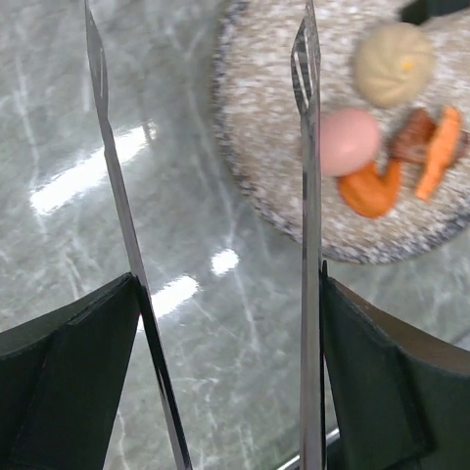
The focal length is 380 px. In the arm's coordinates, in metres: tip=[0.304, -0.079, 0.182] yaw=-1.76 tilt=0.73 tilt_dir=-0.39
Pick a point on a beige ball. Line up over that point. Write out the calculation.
Beige ball: at (395, 59)
Spot straight below the gripper: (202, 224)
Gap right in the picture ≈ 0.134 m
Gap up in the picture ≈ 0.124 m
Picture right, in the arm's axes = (cos(yaw), sin(yaw)) = (cos(-1.76), sin(-1.76)) = (-0.188, -0.982)
Picture up, in the arm's axes = (-sin(yaw), cos(yaw)) = (0.982, -0.188)
Move = gap right × picture right + gap up × picture up = 0.134 × (-0.188, -0.982) + 0.124 × (0.982, -0.188) = (0.097, -0.155) m
Target = tip + move = (0.304, -0.079) + (0.097, -0.155) = (0.401, -0.234) m
Distance to move = √(0.097² + (-0.155)²) = 0.183 m
Lined up before moving (within 0.02 m)? 0.183 ≥ 0.02, so no
